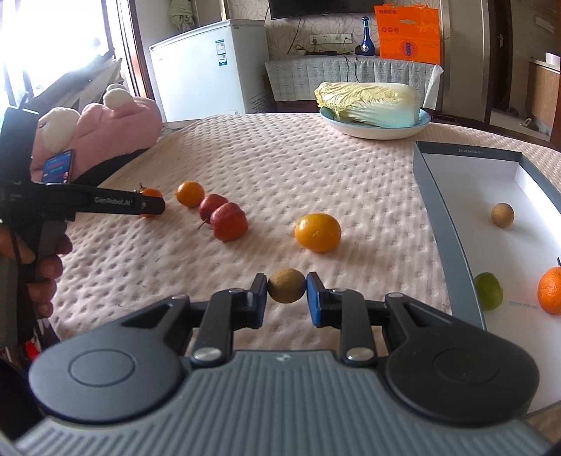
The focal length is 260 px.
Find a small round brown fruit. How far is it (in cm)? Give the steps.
Location: (286, 285)
Edge pixels: (286, 268), (286, 303)
Size in pixels = 303 - 268 = 35 px
True size ≈ 1.9 cm
Distance = focal length · true size / size in pixels = 260 · 1.9 / 35 = 14.1 cm
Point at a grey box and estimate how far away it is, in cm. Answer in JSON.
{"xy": [435, 210], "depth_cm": 20.4}
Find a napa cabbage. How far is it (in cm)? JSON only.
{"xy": [368, 102], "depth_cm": 38.7}
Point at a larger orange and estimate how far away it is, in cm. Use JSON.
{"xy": [317, 232], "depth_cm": 20.2}
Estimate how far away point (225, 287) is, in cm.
19.6
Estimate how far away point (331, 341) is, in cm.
15.0
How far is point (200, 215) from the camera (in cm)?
27.8
